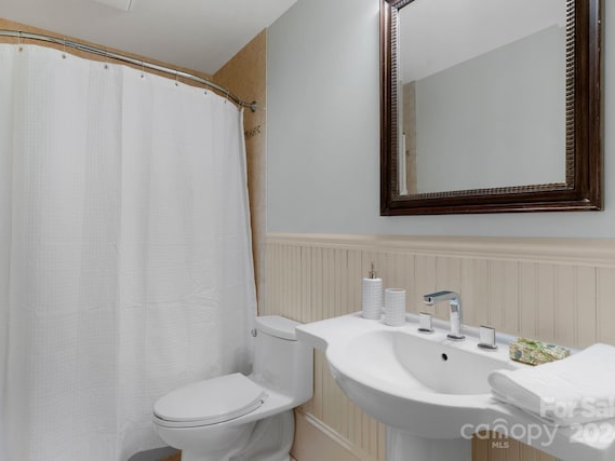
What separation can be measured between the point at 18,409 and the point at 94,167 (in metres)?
0.97

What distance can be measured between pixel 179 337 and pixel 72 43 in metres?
1.33

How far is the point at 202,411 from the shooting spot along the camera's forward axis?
1.34 m

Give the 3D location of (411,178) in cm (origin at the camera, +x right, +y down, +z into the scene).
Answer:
(36, -18, 122)

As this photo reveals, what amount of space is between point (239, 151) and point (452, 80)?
1.20m

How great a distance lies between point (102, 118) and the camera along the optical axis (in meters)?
1.47

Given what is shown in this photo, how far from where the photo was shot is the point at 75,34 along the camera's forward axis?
6.74ft

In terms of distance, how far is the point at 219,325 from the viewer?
1.80 metres

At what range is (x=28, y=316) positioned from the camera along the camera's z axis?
4.26 feet

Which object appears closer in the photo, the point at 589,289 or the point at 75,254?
the point at 589,289

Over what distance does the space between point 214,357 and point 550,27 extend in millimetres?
1831

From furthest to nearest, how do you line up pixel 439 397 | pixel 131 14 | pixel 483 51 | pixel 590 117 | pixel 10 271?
1. pixel 131 14
2. pixel 10 271
3. pixel 483 51
4. pixel 590 117
5. pixel 439 397

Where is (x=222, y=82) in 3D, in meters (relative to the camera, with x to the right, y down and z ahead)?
(-0.61, -1.06, 2.48)

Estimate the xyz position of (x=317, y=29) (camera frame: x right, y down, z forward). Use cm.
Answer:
(5, -95, 163)

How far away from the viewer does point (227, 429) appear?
136 centimetres

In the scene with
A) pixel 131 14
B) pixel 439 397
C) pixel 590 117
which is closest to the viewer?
pixel 439 397

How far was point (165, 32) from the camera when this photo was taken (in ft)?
6.70

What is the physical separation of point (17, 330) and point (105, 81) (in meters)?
1.06

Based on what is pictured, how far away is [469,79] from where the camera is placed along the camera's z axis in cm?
108

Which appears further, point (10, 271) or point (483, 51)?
point (10, 271)

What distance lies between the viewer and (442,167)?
1.14m

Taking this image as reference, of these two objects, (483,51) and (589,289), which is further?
(483,51)

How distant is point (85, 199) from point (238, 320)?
959mm
